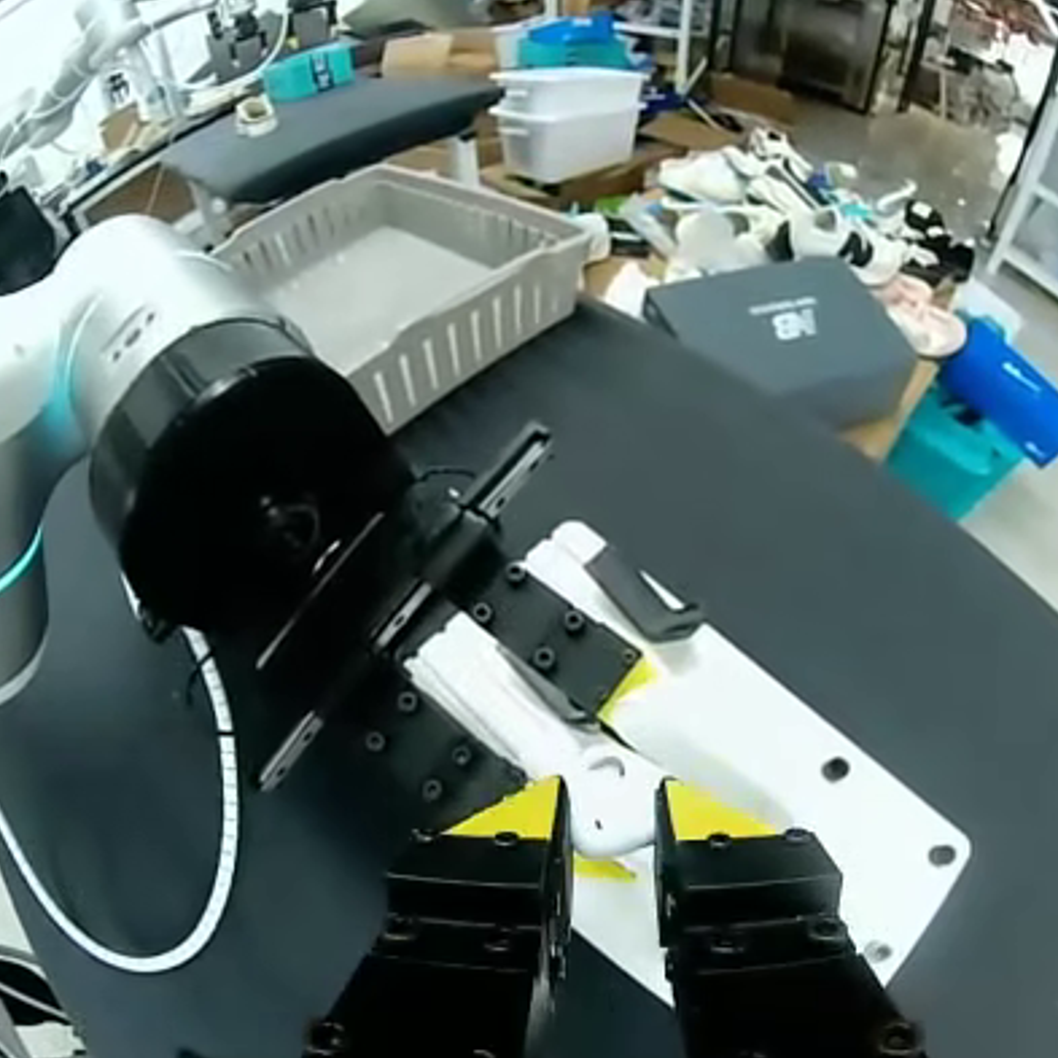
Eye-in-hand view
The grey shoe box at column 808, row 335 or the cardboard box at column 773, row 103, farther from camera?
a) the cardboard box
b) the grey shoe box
a)

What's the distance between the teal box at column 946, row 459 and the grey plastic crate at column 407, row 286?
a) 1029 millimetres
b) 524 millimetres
a)

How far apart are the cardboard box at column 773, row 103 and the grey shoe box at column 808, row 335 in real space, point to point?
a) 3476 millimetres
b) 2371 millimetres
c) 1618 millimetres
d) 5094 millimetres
b)

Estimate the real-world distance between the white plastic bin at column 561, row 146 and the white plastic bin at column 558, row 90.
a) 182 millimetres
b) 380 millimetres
a)

